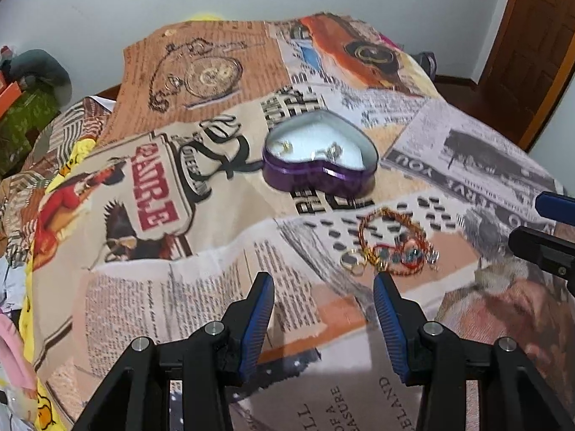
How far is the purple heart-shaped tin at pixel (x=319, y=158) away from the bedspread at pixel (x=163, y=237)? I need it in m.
0.151 m

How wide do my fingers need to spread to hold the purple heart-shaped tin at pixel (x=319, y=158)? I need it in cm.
10.1 cm

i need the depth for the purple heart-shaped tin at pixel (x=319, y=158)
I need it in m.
0.205 m

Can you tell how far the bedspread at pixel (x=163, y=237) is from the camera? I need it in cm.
19.4 cm

